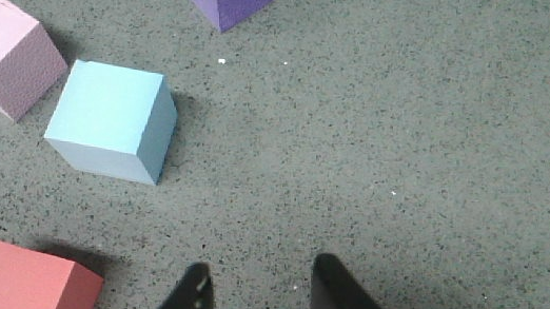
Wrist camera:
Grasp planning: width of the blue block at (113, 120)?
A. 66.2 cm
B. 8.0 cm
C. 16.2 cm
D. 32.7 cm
B
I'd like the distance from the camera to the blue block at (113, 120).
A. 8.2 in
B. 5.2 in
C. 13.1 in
C
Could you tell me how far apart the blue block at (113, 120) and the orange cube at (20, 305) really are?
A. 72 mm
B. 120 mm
B
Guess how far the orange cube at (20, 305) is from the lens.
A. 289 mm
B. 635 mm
A
